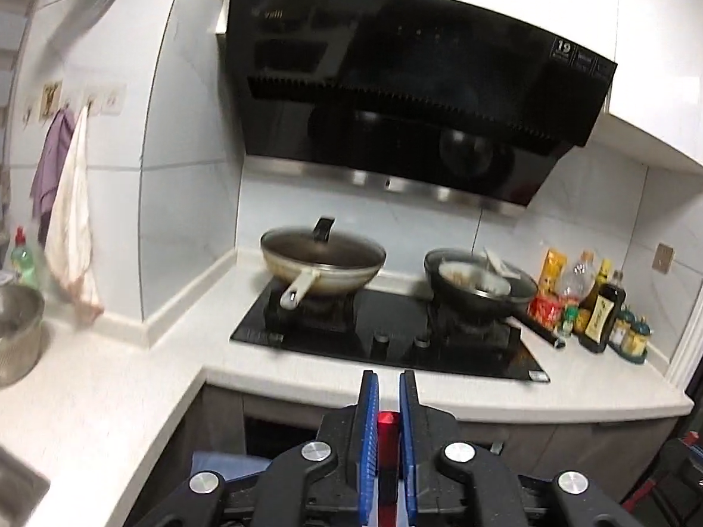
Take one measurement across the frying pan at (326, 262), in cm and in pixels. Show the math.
Actual size ≈ 17.4 cm
Opposite edges: (316, 225), (335, 295)
Size in the image = √((335 − 316)² + (295 − 225)²) = 73 px
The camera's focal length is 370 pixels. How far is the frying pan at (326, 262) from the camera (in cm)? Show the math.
Distance = focal length × actual size / size in the image = 370 × 17.4 / 73 = 88.2 cm
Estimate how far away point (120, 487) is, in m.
0.332
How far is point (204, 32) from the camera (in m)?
0.565
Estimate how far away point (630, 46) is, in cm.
61.8
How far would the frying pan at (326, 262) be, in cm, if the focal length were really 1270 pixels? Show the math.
Distance = focal length × actual size / size in the image = 1270 × 17.4 / 73 = 302.7 cm
